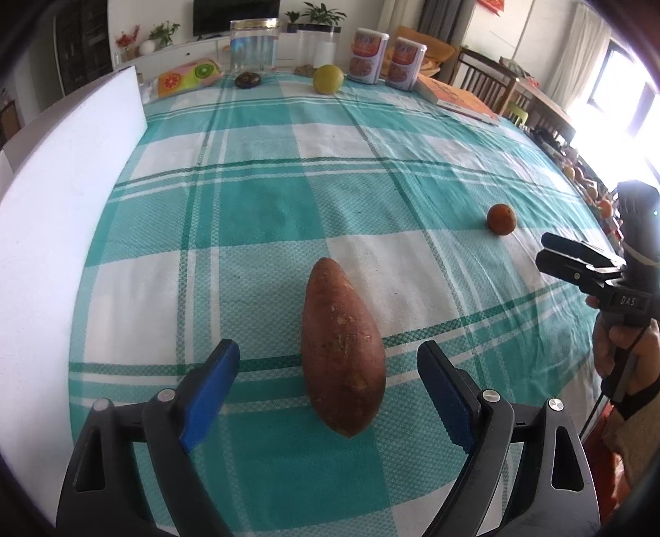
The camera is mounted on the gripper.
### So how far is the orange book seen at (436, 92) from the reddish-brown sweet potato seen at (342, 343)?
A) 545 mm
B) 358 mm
A

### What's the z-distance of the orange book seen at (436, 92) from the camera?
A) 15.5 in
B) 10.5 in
A

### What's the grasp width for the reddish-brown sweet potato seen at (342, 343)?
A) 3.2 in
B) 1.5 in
B

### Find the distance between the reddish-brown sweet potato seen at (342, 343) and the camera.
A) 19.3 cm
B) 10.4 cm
B

